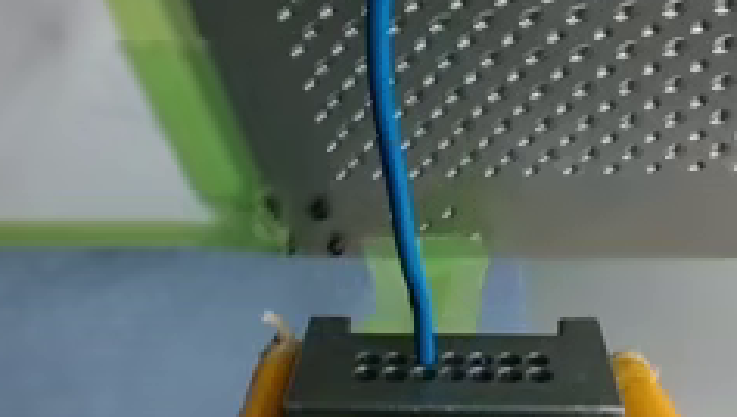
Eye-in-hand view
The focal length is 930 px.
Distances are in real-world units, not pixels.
How far does the spot at (567, 169) sit from the spot at (97, 166)? Round it.
=> 26 cm
What is the distance between the camera and the spot at (97, 166)? Round it.
=> 54 cm
Tell me how far into the scene the spot at (209, 48) sits, measured from the camera. Round it.
=> 46 cm
